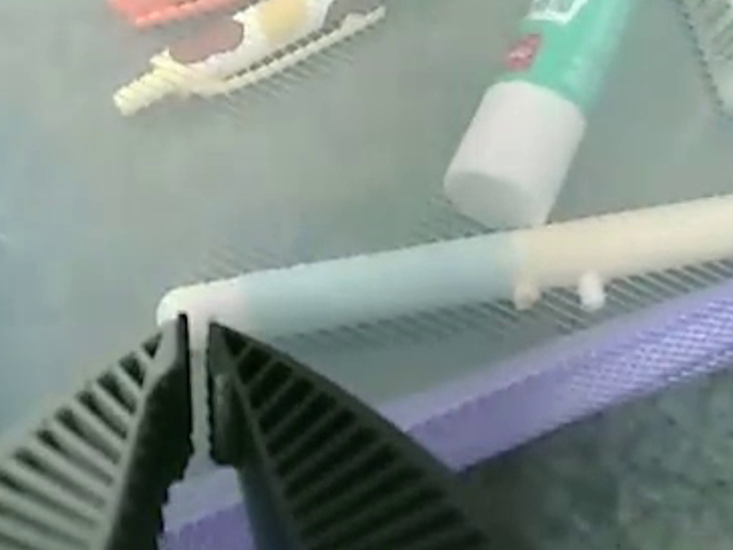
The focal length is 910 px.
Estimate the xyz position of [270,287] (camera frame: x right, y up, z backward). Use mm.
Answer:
(-16, -2, -152)

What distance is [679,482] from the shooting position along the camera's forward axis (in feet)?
0.567

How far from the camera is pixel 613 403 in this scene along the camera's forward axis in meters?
0.166

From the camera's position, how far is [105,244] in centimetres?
17.0

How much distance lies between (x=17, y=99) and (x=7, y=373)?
5.5 centimetres

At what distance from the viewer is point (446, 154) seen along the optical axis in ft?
0.606

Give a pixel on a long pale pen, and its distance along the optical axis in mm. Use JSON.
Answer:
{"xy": [528, 268], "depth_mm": 169}

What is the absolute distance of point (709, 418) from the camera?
6.97 inches

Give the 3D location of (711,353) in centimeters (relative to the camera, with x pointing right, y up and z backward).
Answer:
(5.9, -1.3, -16.6)

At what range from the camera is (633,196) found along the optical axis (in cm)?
18.4

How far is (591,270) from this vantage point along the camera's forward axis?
16.9 cm

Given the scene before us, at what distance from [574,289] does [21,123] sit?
111 mm

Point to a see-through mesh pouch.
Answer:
[27,220]

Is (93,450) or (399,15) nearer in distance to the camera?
(93,450)

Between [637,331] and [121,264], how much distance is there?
0.093 meters

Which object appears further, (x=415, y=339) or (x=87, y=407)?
(x=415, y=339)

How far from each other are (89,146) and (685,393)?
0.122m

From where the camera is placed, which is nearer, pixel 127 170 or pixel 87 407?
pixel 87 407

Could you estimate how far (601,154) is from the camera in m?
0.185
